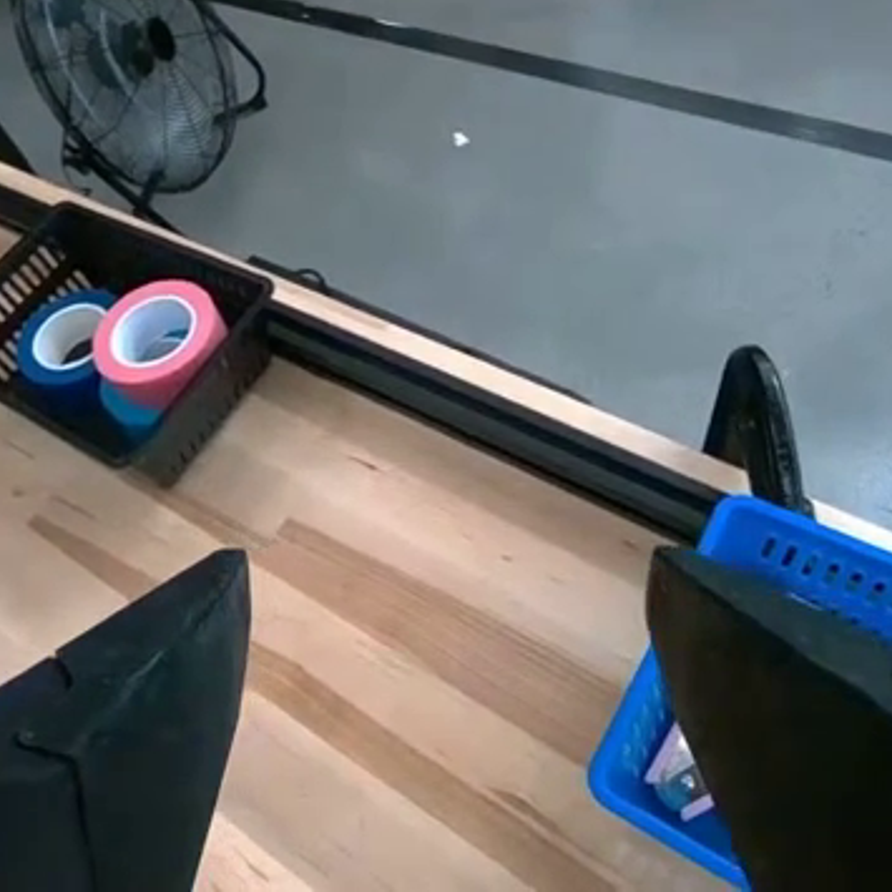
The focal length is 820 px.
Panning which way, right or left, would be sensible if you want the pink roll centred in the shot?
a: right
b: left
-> b
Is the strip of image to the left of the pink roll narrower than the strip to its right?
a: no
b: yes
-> b
